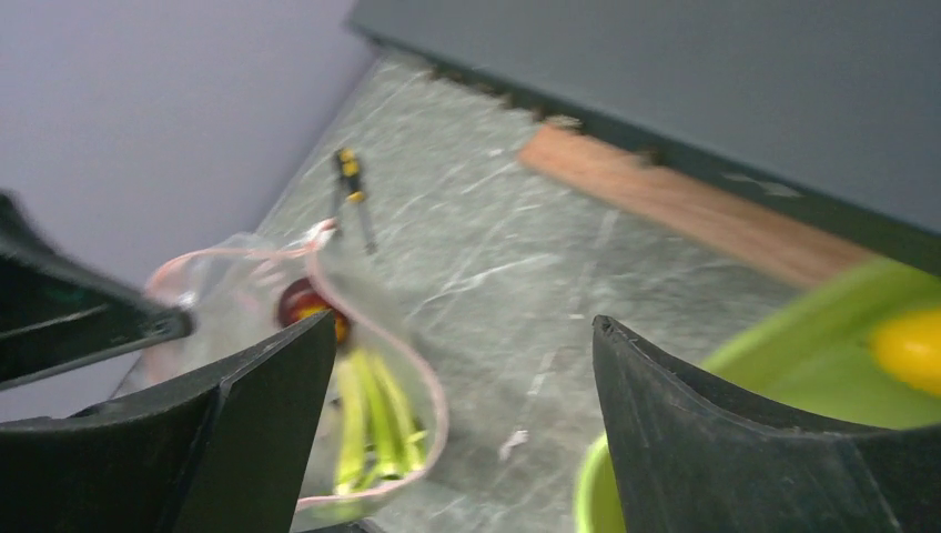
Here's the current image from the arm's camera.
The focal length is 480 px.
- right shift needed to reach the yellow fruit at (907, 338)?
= Yes
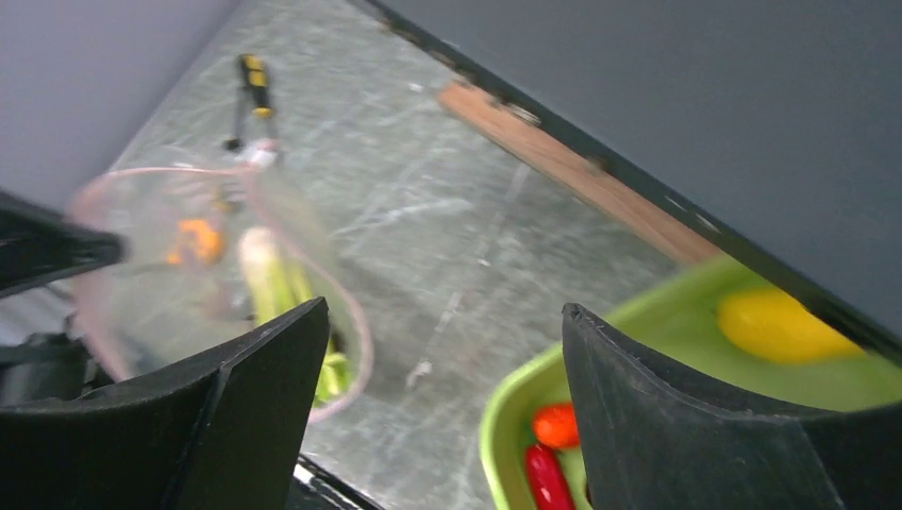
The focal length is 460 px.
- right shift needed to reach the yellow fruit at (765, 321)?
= Yes
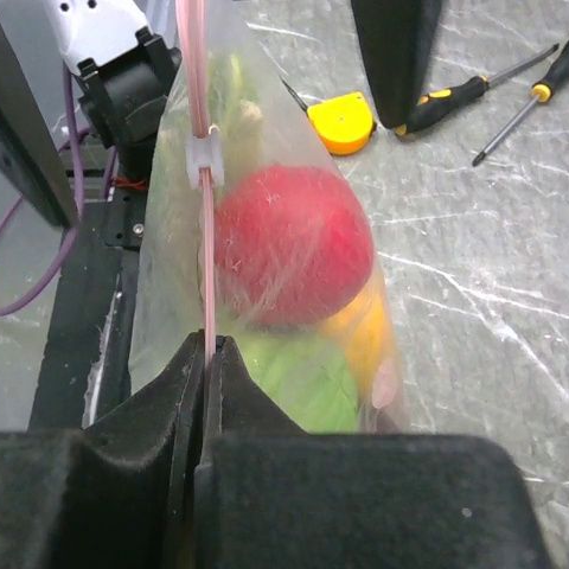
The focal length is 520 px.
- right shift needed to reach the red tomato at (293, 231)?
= Yes
